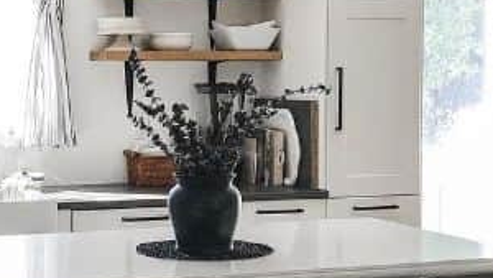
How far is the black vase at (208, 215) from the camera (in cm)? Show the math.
Edges: (207, 172), (207, 258)
Physical size ≈ 22.8 cm
Size in the image = 258 - 172 = 86 px
Focal length ≈ 1280 px
Depth = focal length · physical size / size in the image = 1280 · 22.8 / 86 = 339.3 cm
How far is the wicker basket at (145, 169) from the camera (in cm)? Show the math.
Edges: (125, 169), (174, 169)
Physical size ≈ 20.9 cm
Size in the image = 174 - 125 = 49 px
Depth = focal length · physical size / size in the image = 1280 · 20.9 / 49 = 546.0 cm
